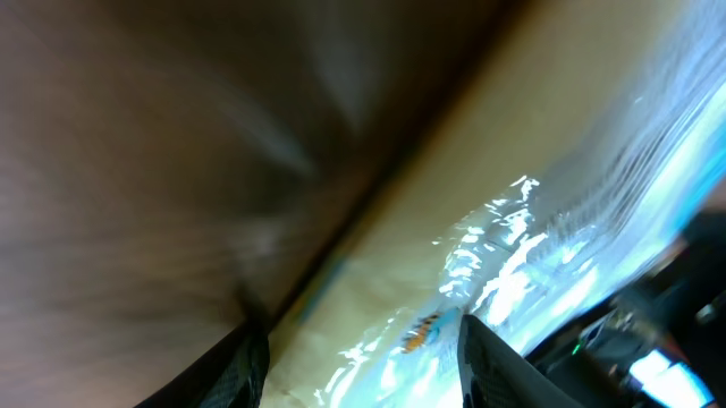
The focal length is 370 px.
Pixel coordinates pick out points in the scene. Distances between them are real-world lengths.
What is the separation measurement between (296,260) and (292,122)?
0.037 metres

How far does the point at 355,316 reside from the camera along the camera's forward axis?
4.24 inches

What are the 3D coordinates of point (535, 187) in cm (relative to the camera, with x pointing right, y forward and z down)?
(5.4, 11.3, -0.5)

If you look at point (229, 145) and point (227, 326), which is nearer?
point (229, 145)

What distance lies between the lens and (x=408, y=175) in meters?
0.086

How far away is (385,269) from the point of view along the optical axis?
10.1 centimetres

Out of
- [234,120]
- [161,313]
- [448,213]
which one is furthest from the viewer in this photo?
[448,213]

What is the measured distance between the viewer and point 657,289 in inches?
6.96

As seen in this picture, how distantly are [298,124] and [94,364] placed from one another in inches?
2.73

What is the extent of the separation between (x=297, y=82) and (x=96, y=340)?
0.219ft

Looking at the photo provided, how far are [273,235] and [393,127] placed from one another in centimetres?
3.4

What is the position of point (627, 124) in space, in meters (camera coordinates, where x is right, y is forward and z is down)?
(0.086, 0.118, -0.026)

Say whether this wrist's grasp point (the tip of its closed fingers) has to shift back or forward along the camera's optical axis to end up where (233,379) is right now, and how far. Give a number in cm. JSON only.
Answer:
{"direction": "back", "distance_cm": 2.2}

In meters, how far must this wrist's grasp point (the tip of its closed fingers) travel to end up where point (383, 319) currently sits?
0.020

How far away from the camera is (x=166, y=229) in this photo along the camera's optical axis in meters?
0.065

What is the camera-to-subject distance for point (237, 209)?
0.229 ft

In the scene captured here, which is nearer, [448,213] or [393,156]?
[393,156]

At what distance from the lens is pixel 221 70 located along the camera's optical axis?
0.052 meters

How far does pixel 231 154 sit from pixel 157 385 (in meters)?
0.072

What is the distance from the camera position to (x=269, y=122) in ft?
0.201

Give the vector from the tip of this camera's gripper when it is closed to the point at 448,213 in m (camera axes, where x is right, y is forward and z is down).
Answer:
(0.024, 0.006, -0.031)

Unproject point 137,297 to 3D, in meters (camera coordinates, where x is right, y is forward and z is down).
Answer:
(-0.045, 0.073, 0.018)

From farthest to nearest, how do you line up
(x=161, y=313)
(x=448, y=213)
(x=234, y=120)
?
(x=448, y=213), (x=161, y=313), (x=234, y=120)

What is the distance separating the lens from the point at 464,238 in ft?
0.363

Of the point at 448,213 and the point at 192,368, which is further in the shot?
the point at 448,213

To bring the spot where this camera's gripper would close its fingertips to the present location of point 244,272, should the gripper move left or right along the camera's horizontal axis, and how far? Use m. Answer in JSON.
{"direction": "left", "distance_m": 0.025}

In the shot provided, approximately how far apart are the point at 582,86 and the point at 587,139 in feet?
0.075
